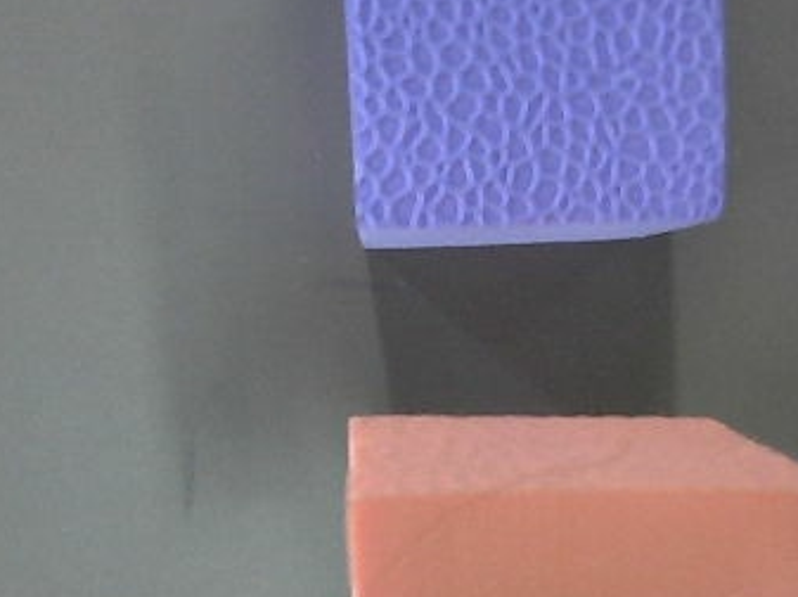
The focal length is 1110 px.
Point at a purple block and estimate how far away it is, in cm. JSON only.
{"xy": [538, 53], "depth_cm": 16.9}
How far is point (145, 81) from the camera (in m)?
0.224
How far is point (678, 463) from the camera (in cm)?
14.4
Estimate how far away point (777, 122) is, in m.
0.240
